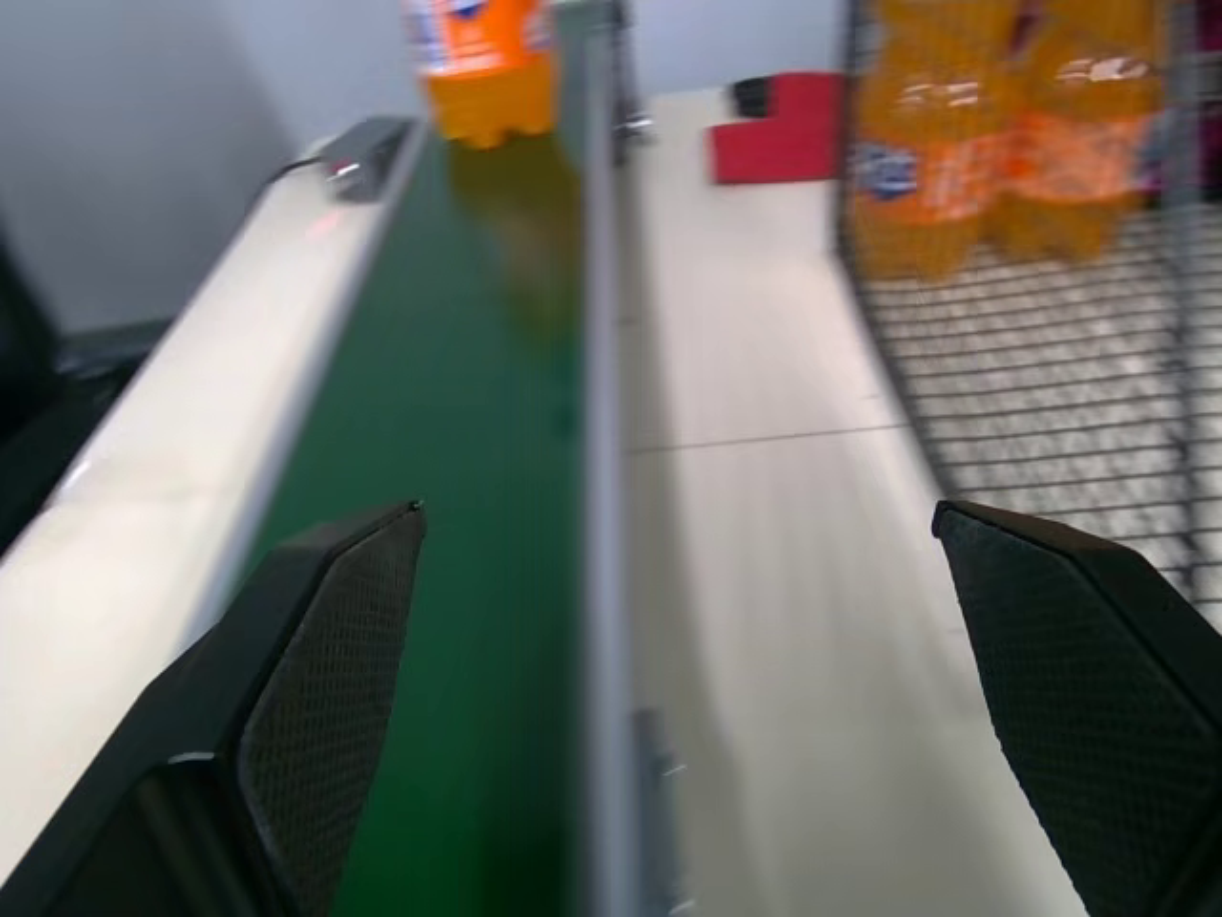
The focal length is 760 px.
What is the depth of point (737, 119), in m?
0.51
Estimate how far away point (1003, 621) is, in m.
0.09
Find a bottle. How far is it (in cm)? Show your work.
Pixel: (485, 62)
Edges: (421, 74), (556, 74)
Size in pixels = 556 - 421 = 135 px
Actual size ~ 6.2 cm
Distance = focal length * actual size / size in pixels = 760 * 6.2 / 135 = 34.9 cm
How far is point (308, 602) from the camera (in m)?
0.07
